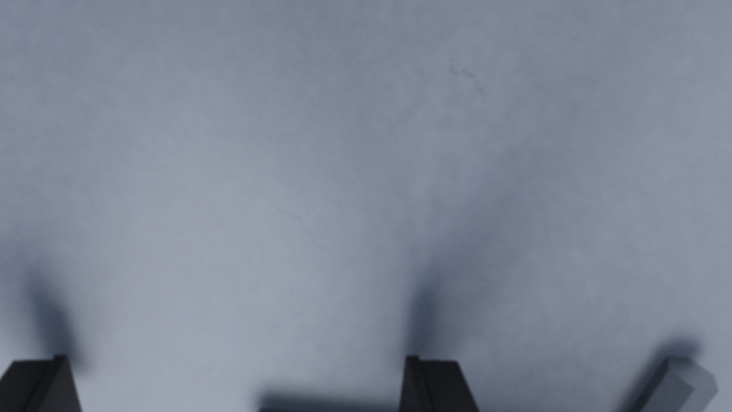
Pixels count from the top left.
Question: How far would my fingertips travel in a straight line to get to pixel (8, 183)?
Answer: The gap is 5.1cm.

Question: Give the horizontal offset in the image from the fingertips to pixel (328, 112).
Answer: Looks like 1.5cm to the right.

Question: Pixel (663, 255) within 10cm of the fingers' ends? Write 1 for yes and 0 for no.
Answer: 1

Question: Tell me how much farther the gripper must advance to line up with pixel (328, 112).
Answer: About 0.6cm along the axis.

